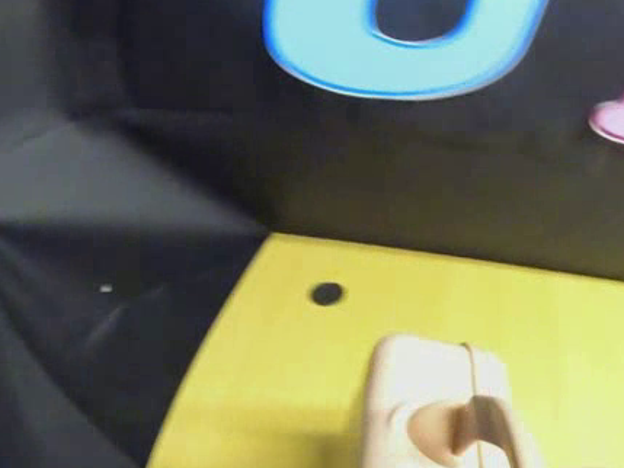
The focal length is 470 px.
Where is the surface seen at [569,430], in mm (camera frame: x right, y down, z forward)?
(295, 274, 460)

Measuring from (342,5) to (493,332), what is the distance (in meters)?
0.540

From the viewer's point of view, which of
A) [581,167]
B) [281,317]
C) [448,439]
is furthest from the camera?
[281,317]

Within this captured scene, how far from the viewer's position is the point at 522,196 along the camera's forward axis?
611mm

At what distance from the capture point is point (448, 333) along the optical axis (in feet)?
2.070

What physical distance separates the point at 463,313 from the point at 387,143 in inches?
11.94

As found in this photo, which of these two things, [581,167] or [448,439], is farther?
[581,167]

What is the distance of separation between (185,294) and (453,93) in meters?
0.591

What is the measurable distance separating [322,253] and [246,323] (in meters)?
0.209

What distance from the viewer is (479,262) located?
0.764 meters

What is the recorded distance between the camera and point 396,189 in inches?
26.53

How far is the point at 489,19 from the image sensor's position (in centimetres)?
45.3

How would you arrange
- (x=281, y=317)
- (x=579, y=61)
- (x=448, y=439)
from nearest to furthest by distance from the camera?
(x=448, y=439)
(x=579, y=61)
(x=281, y=317)

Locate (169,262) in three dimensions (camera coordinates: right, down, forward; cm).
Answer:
(-26.3, 4.0, 81.2)

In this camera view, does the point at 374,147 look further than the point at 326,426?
Yes

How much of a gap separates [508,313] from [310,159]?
39.7 centimetres

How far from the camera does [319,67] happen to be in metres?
0.548

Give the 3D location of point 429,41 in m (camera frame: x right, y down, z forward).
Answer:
(0.103, -0.248, 0.489)

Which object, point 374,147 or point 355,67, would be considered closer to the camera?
point 355,67

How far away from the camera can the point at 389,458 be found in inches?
6.74

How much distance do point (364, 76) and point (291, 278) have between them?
37.5 cm

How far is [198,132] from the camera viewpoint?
0.682 m

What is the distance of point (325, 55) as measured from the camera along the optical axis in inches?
21.03
